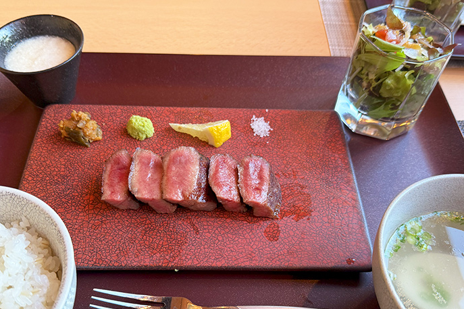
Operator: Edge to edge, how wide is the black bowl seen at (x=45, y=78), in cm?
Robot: Best guess: 7.9 centimetres.
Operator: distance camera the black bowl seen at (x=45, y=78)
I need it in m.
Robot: It's 0.371 metres away.
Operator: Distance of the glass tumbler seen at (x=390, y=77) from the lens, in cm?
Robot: Approximately 33.6 centimetres.
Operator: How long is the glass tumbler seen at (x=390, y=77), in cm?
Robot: Estimated 10.2 centimetres.
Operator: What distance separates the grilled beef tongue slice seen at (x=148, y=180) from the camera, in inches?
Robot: Estimated at 13.3 inches.
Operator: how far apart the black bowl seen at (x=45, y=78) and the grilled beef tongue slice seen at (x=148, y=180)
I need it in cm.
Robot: About 11.9 centimetres apart.
